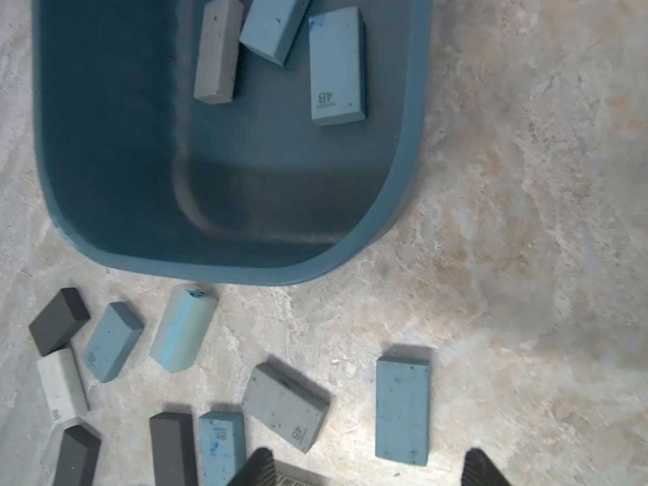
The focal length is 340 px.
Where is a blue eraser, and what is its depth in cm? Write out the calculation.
Position in the image: (403, 409)
Opposite edges: (375, 404), (429, 406)
Span in the image = √((429 − 375)² + (406 − 404)²) = 54 px
True span ≈ 2.6 cm
Depth = focal length × true span / span in the image = 340 × 2.6 / 54 = 16.4 cm
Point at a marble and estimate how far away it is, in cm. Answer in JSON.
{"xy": [589, 286], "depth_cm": 14.3}
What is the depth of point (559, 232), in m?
0.145
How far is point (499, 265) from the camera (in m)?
0.153
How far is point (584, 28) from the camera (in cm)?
13.9
